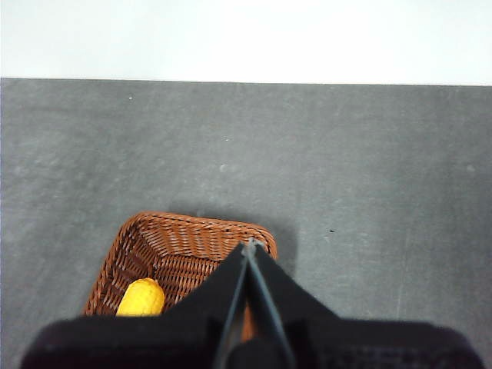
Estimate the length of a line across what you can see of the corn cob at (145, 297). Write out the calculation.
Actual size: about 4.5 cm
Edge pixels: (123, 297), (164, 297)
Apparent size = 164 - 123 = 41 px
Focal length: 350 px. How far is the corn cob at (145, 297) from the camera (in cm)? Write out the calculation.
Distance = focal length * actual size / apparent size = 350 * 4.5 / 41 = 38.4 cm
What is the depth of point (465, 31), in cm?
48.5
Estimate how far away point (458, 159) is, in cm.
50.4
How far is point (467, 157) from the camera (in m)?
0.50
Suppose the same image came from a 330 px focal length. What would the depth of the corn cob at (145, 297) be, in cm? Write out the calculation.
Distance = focal length * actual size / apparent size = 330 * 4.5 / 41 = 36.2 cm
